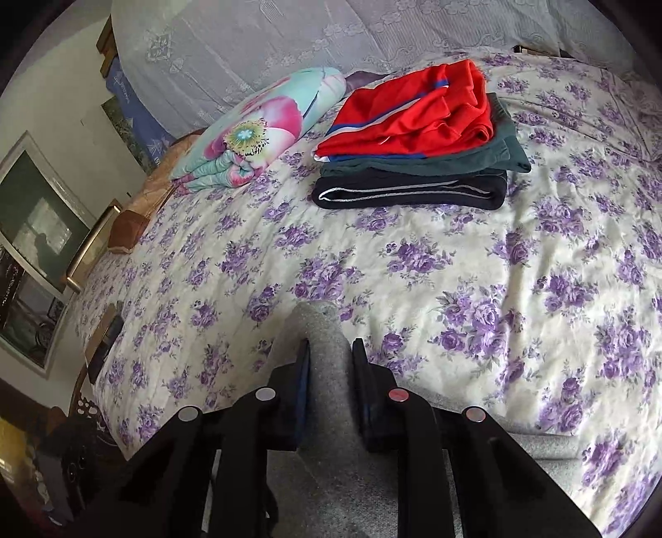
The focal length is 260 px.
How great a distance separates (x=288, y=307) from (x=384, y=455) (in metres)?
0.206

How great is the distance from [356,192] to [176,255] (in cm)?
36.5

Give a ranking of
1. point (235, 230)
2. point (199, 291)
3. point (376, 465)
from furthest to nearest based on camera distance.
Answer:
point (235, 230) → point (199, 291) → point (376, 465)

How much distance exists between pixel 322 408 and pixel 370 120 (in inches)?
13.77

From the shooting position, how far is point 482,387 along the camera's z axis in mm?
152

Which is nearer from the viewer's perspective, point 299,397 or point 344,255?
point 299,397

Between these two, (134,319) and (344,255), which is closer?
(344,255)

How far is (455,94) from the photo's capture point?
7.77 inches

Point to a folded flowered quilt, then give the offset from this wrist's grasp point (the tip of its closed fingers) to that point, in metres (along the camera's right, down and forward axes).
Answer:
[257,133], offset (-0.147, -0.324, 0.289)

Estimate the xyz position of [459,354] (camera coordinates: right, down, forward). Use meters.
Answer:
(0.097, 0.055, 0.172)

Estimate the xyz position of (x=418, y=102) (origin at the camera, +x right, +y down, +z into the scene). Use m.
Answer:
(0.096, -0.201, 0.223)

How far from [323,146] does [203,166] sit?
384 millimetres

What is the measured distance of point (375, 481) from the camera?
68mm

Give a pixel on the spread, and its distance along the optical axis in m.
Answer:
(455,269), 0.211 m

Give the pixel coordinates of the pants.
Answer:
(327, 327)

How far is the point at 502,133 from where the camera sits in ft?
0.626

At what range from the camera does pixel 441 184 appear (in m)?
0.253

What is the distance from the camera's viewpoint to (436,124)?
8.89 inches

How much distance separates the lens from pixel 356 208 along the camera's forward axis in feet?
1.037

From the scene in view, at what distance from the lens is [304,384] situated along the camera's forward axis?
0.091 meters
